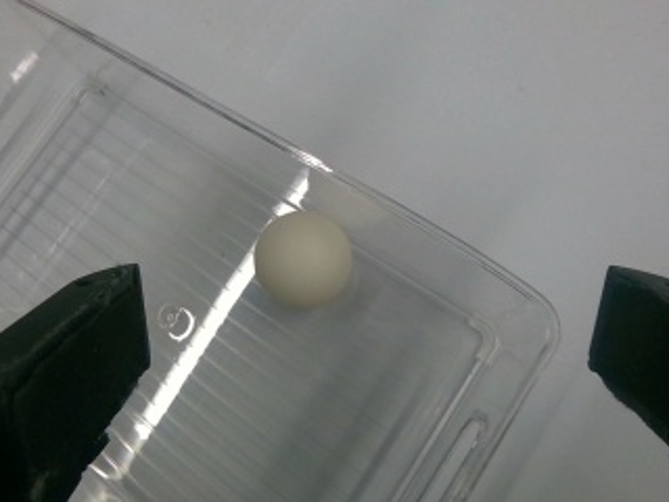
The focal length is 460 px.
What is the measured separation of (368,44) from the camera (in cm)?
23.6

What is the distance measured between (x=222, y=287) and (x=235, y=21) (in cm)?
14.8

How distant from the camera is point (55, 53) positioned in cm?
26.2

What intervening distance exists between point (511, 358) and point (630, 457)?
0.058 meters

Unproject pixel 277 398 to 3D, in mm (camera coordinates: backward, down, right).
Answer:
(-204, 66, -26)

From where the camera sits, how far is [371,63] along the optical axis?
23.3cm

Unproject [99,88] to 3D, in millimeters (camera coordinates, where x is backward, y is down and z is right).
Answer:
(-252, -91, -132)

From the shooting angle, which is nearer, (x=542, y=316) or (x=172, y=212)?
(x=542, y=316)

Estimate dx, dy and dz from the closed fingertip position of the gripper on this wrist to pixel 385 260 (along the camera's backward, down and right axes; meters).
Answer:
(-0.098, -0.003, 0.016)

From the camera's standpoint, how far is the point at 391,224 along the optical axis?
0.215 metres

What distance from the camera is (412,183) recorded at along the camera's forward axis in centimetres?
21.7

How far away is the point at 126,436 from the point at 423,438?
136 millimetres

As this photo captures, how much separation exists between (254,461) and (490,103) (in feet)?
0.655

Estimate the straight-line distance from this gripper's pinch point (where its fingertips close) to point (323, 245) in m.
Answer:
0.071

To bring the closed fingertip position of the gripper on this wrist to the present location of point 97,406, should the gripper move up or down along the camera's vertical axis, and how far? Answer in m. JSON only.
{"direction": "down", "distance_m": 0.017}

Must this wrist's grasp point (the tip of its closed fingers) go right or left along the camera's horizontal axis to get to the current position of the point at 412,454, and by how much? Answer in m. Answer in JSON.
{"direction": "right", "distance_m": 0.025}

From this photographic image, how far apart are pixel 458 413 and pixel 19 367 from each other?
0.175 m

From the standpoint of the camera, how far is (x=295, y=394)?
20.3 cm

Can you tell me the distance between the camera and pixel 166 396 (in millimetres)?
211

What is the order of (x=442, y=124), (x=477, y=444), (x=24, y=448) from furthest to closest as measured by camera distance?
1. (x=442, y=124)
2. (x=477, y=444)
3. (x=24, y=448)

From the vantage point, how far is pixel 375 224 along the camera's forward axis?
0.708 ft

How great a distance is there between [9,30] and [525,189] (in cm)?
31.0

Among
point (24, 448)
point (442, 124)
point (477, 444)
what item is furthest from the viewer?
point (442, 124)

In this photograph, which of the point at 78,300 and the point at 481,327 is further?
the point at 481,327

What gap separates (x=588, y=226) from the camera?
0.666 ft

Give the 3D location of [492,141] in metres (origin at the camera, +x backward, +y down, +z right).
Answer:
(-0.216, -0.052, 0.075)
